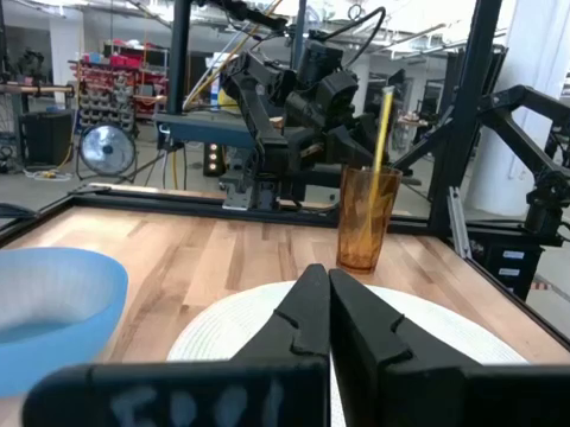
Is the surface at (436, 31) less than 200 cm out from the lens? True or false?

False.

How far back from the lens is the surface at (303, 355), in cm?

Roughly 6.0 cm from the viewpoint.

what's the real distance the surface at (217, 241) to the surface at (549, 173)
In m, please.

My estimate is 0.616 m.

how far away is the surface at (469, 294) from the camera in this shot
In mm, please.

That's 481 mm.

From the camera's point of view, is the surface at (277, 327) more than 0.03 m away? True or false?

True.

